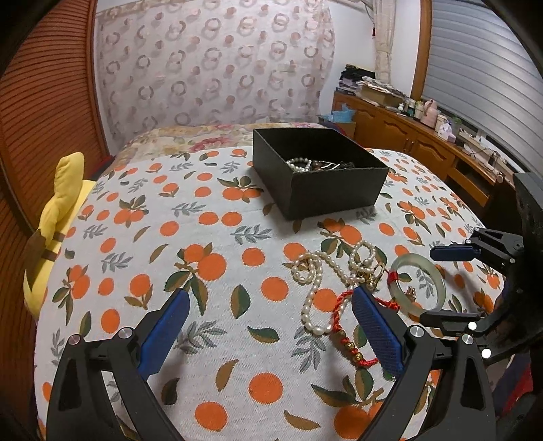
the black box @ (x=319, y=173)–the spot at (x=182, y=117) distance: 2022 mm
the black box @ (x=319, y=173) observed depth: 179 mm
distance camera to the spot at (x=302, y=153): 296 mm
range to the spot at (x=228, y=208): 220 mm
